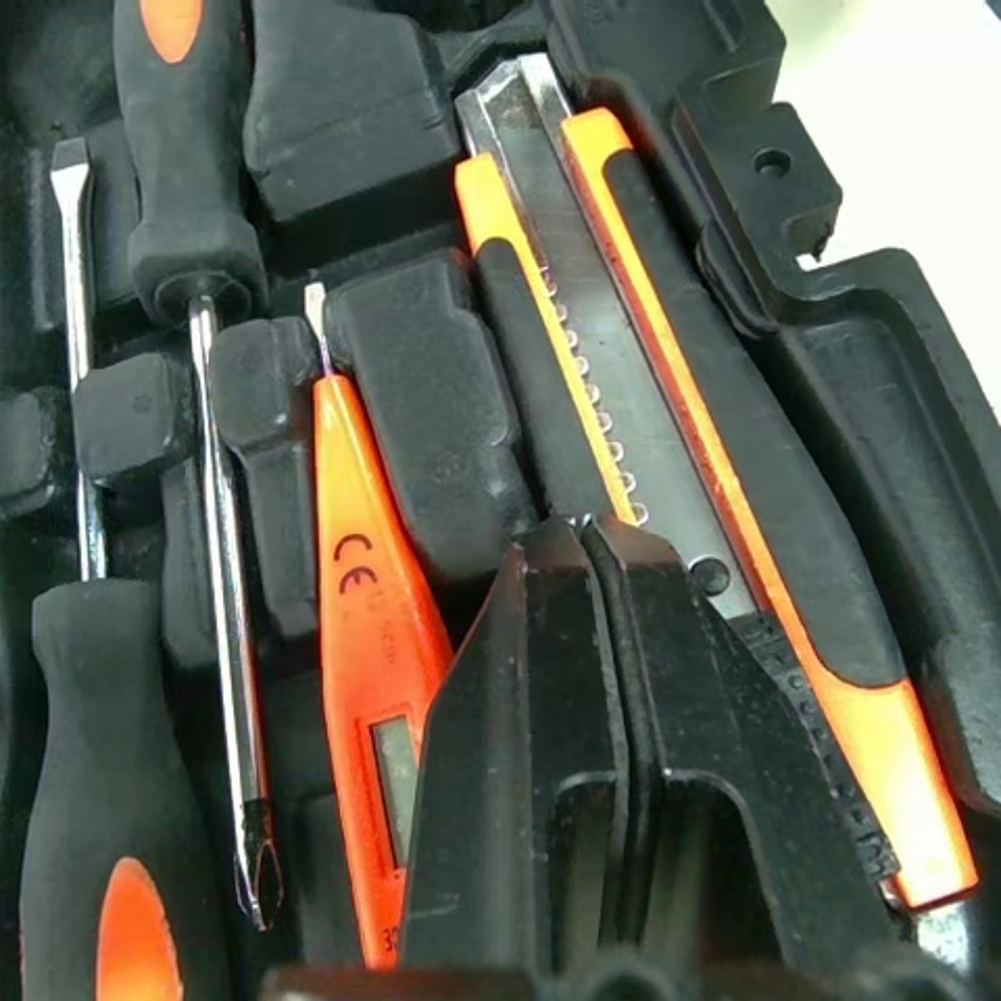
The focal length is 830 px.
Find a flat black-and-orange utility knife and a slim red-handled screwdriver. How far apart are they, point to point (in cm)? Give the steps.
Flat black-and-orange utility knife: pixel (724, 461), depth: about 10.9 cm
Slim red-handled screwdriver: pixel (372, 628), depth: about 10.7 cm
Difference in the image plane: about 5.1 cm
Depth difference = 10.9 - 10.7 = 0.2 cm
Distance = sqrt(difference in the image plane^2 + depth difference^2) = sqrt(5.1^2 + 0.2^2) = 5.1 cm
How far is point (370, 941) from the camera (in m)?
0.095
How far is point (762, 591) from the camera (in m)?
0.103
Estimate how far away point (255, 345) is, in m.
0.126
